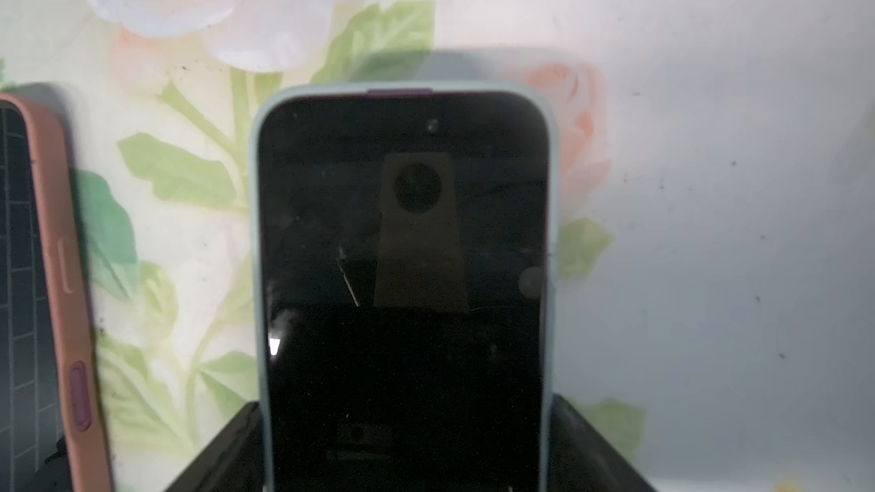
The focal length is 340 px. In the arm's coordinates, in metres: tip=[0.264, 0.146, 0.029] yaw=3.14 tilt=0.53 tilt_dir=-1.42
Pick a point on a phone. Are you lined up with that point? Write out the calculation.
Phone: at (3, 421)
Spot straight below the gripper: (395, 411)
Error right in the image ≈ -0.135 m
Error up in the image ≈ -0.013 m
Image right, in the arm's axes = (cos(yaw), sin(yaw)) = (cos(3.14), sin(3.14)) = (-1.000, 0.002)
Image up, in the arm's axes = (-sin(yaw), cos(yaw)) = (-0.002, -1.000)
Move = error right · image right + error up · image up = -0.135 · (-1.000, 0.002) + (-0.013) · (-0.002, -1.000) = (0.135, 0.013) m
Target = tip + move = (0.264, 0.146) + (0.135, 0.013) = (0.399, 0.159) m
Distance to move = √(0.135² + 0.013²) = 0.136 m
Lined up (within 0.02 m)? 0.136 ≥ 0.02, so no
